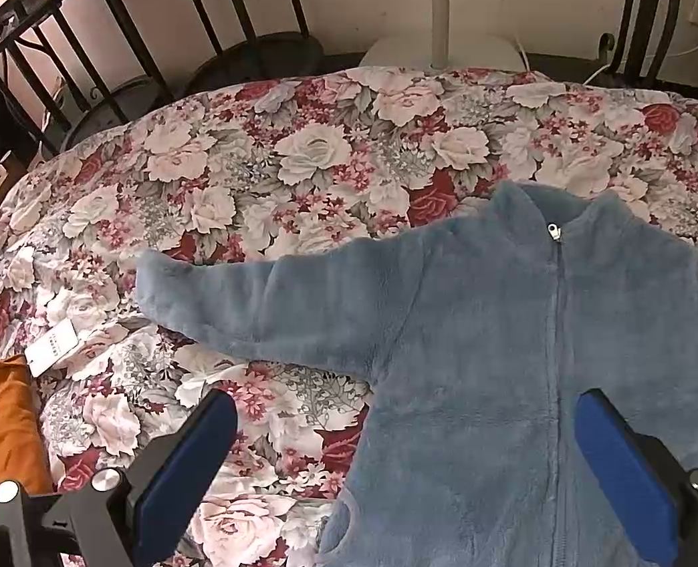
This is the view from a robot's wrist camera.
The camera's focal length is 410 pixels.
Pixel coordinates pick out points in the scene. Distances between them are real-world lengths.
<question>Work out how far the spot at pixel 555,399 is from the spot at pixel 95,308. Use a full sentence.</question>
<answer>The distance of the spot at pixel 555,399 from the spot at pixel 95,308 is about 546 millimeters.</answer>
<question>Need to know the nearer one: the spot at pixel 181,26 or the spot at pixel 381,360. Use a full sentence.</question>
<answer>Looking at the spot at pixel 181,26 and the spot at pixel 381,360, the camera sits closer to the spot at pixel 381,360.</answer>
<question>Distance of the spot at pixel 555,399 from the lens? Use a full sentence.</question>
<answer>The spot at pixel 555,399 sits 323 millimeters from the camera.</answer>
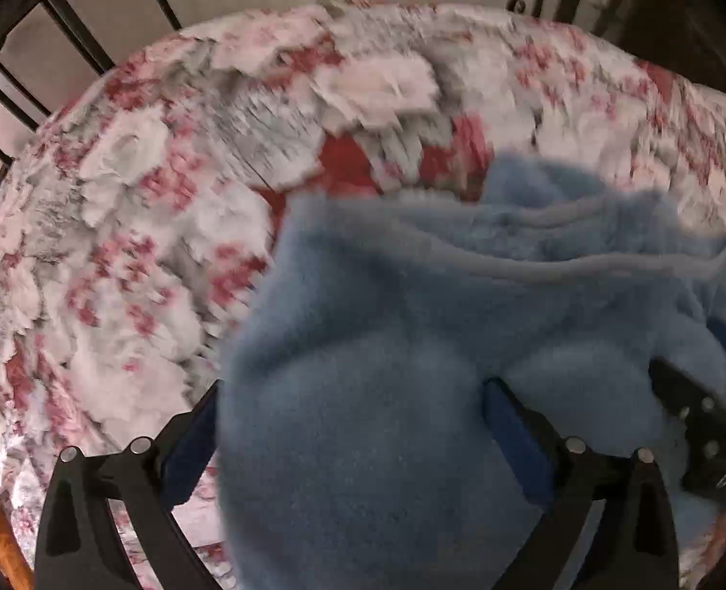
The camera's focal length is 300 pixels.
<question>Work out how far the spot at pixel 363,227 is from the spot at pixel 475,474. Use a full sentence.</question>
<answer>The distance of the spot at pixel 363,227 from the spot at pixel 475,474 is about 103 millimeters.</answer>
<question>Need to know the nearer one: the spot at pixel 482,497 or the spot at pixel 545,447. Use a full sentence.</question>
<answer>Looking at the spot at pixel 482,497 and the spot at pixel 545,447, the camera sits closer to the spot at pixel 545,447.</answer>
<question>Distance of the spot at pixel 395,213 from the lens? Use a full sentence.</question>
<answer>The spot at pixel 395,213 sits 104 millimeters from the camera.</answer>
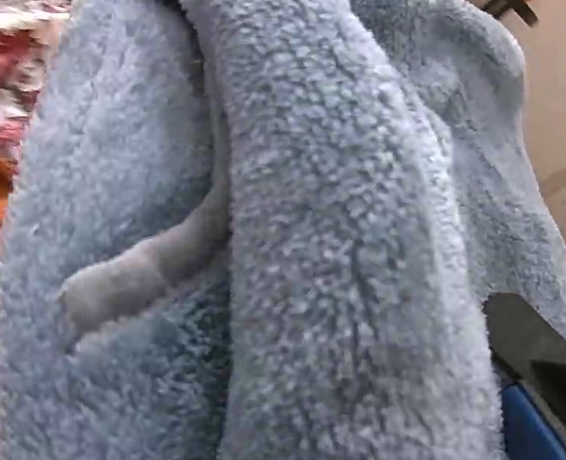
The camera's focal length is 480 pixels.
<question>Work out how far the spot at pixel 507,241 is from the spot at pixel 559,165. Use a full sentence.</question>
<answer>The distance of the spot at pixel 507,241 from the spot at pixel 559,165 is about 1048 millimeters.</answer>
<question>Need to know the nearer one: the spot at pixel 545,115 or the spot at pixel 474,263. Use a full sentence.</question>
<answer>Looking at the spot at pixel 545,115 and the spot at pixel 474,263, the camera sits closer to the spot at pixel 474,263.</answer>
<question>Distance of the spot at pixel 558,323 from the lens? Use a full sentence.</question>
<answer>The spot at pixel 558,323 sits 131 millimeters from the camera.</answer>
